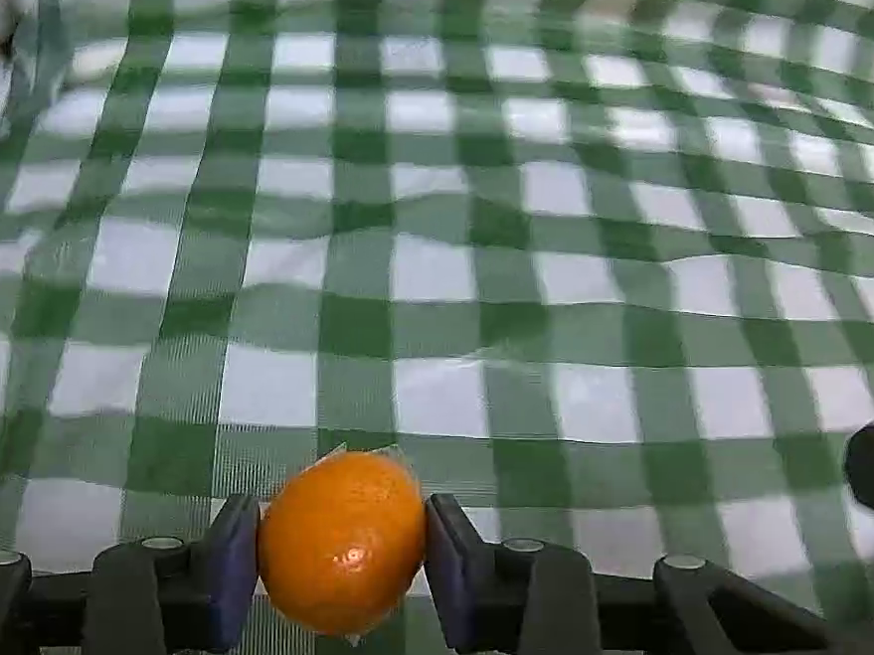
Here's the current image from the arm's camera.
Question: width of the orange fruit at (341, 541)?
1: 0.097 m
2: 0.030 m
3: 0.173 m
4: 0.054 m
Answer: 2

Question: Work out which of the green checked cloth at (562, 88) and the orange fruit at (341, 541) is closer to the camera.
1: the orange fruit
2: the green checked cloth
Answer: 1

